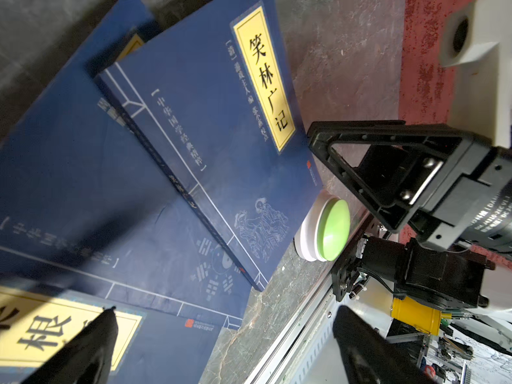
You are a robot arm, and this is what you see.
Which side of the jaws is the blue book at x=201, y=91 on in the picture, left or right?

left

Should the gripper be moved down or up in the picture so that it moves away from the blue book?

down

